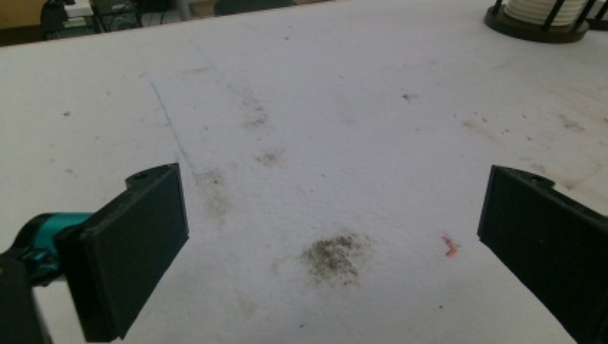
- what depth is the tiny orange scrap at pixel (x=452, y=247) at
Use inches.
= 5.7
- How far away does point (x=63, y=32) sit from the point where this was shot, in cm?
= 112.8
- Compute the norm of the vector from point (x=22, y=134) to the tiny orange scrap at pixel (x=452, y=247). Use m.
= 0.266
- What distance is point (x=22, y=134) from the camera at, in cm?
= 20.1
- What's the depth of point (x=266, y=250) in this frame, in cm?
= 14.3
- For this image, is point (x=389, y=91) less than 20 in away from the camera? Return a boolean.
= True
